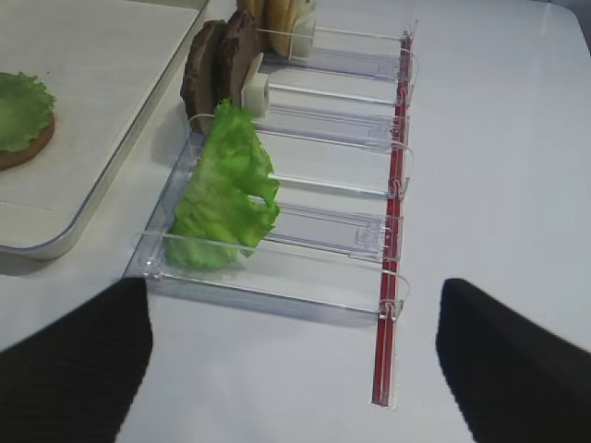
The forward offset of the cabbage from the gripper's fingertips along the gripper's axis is 0.176 metres.
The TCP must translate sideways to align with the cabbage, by 0.046 metres to the left.
